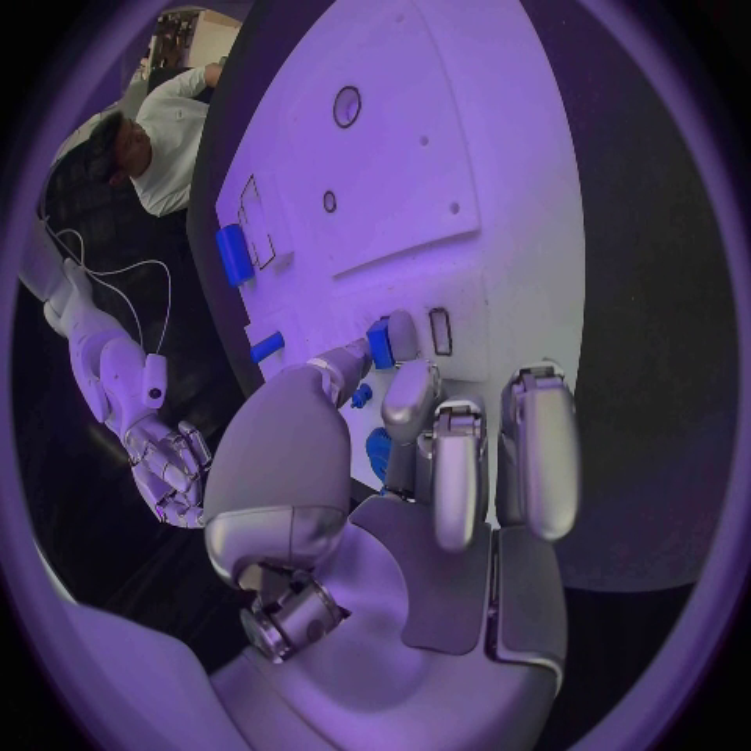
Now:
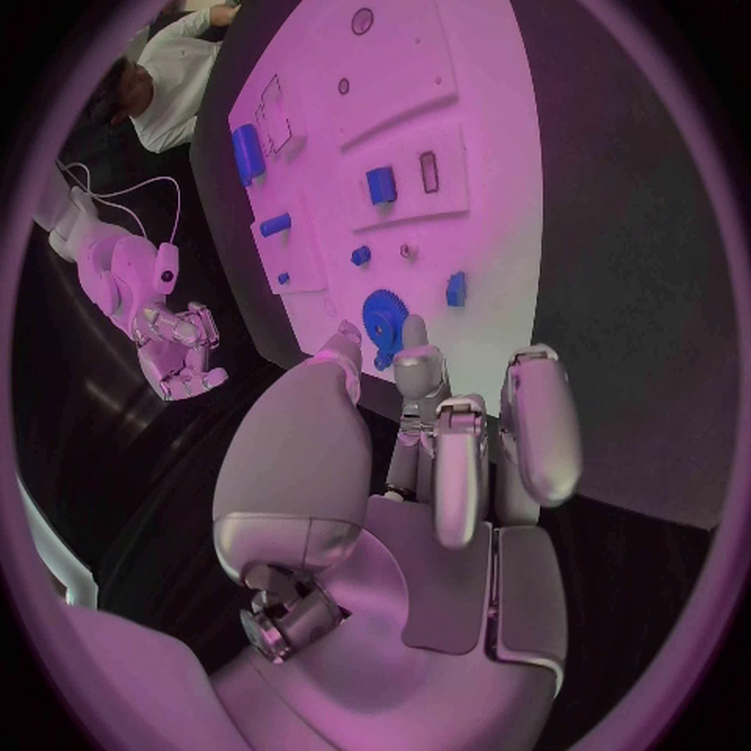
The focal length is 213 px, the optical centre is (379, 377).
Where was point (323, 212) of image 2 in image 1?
[317, 339]
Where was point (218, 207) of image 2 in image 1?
[214, 290]
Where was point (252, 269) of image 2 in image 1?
[250, 362]
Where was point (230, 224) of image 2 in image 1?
[226, 312]
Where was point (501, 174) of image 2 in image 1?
[529, 337]
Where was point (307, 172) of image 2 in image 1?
[297, 293]
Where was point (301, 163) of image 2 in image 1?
[290, 281]
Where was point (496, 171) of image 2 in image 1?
[524, 333]
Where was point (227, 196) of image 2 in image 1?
[222, 284]
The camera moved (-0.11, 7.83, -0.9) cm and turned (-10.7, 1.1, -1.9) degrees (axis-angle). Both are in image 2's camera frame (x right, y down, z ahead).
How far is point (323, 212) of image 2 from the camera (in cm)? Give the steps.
Same point in image 1: (317, 339)
Lens distortion: too large to triangulate
Depth ~ 20.7 cm
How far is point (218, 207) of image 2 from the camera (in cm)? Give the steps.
Same point in image 1: (214, 290)
Lens distortion: too large to triangulate
Depth ~ 35.1 cm
